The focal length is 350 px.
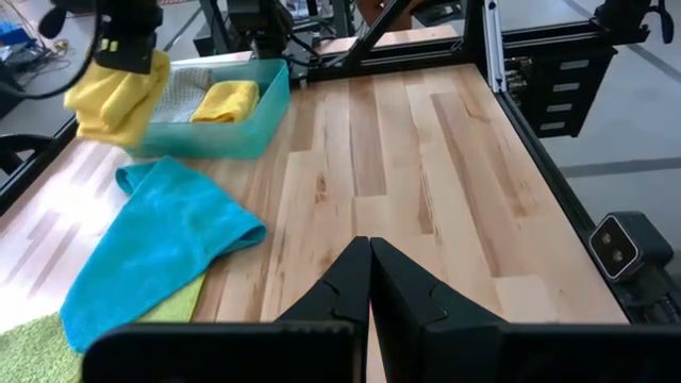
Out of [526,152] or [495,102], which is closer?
[526,152]

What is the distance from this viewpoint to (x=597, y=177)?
1.444m

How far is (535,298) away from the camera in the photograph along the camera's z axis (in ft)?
0.970

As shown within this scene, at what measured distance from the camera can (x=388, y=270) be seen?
0.080 meters

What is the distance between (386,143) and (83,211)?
420 mm

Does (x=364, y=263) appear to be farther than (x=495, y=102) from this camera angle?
No

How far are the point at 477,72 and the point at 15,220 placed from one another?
0.721m

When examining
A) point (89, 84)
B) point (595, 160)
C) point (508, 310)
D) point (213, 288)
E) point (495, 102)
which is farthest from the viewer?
point (595, 160)

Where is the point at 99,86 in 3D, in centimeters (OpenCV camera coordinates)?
(-28.7, -12.7, 40.2)

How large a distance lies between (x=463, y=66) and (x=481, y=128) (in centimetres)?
18.2

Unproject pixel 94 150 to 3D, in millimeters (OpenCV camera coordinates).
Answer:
(-410, -72, 562)

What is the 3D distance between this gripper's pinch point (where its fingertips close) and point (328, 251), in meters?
0.257

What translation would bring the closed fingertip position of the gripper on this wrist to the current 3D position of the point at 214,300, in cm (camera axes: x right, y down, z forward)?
(-13.7, 8.6, 22.8)

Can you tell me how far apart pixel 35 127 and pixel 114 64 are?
2840 millimetres

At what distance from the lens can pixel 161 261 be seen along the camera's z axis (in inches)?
14.52

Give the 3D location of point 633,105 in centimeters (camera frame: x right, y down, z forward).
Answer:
(149.2, -45.3, 174.8)

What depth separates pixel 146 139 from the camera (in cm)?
50.3

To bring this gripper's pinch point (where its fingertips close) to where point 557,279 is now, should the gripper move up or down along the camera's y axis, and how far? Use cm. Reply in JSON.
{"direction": "down", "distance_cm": 5.7}

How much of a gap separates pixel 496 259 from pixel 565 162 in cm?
147.7

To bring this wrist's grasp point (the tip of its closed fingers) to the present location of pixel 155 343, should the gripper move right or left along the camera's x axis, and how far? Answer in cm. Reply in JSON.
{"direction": "left", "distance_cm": 2.9}

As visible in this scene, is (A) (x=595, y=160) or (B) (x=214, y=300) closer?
(B) (x=214, y=300)

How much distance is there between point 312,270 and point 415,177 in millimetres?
172

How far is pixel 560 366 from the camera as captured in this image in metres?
0.036

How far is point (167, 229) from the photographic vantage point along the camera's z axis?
39.0 cm

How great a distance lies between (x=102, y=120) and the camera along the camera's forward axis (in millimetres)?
403

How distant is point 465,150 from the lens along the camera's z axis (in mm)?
445

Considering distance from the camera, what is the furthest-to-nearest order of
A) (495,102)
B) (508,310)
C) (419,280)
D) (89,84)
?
(495,102) → (89,84) → (508,310) → (419,280)
